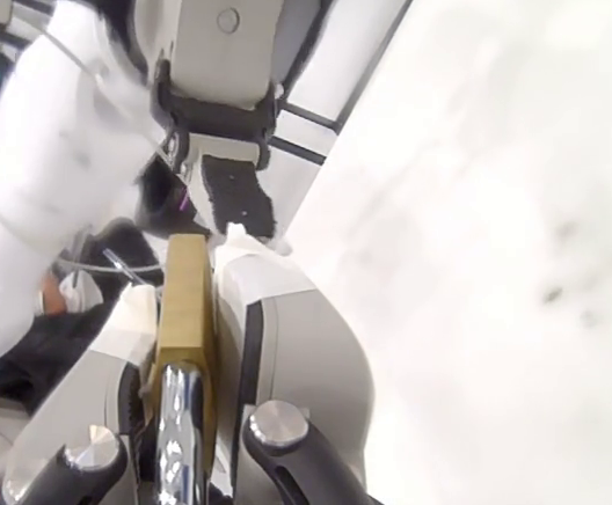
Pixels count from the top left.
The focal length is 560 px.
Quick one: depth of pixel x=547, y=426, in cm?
Roughly 28.5 cm.
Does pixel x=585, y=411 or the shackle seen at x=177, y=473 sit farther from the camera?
Pixel x=585, y=411.
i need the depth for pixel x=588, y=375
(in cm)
Roughly 27.7 cm.
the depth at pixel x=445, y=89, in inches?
Roughly 17.1 in.
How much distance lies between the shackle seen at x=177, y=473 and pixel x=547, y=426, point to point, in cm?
Roughly 24.9 cm.
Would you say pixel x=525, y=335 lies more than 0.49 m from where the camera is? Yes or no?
No.
